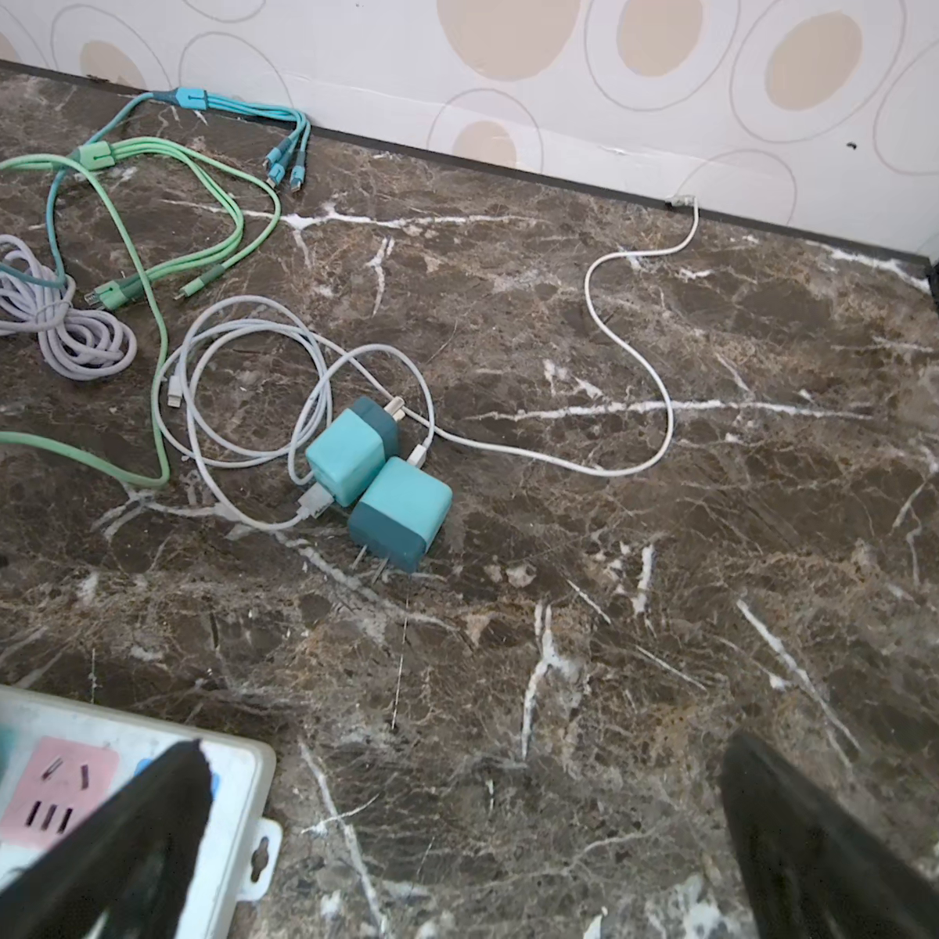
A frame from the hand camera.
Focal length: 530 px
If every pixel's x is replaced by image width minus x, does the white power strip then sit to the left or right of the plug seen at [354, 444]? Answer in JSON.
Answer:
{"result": "right"}
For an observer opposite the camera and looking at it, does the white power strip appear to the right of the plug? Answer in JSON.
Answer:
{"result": "yes"}
